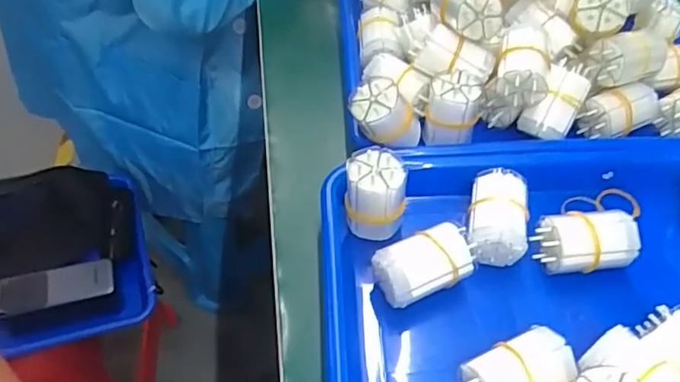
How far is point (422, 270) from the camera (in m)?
0.366
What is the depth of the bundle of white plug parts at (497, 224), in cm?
40.7
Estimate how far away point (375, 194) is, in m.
0.388
